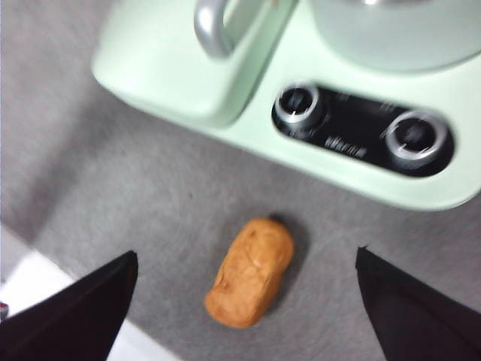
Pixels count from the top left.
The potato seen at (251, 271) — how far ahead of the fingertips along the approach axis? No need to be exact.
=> about 5in
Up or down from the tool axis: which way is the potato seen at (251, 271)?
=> down
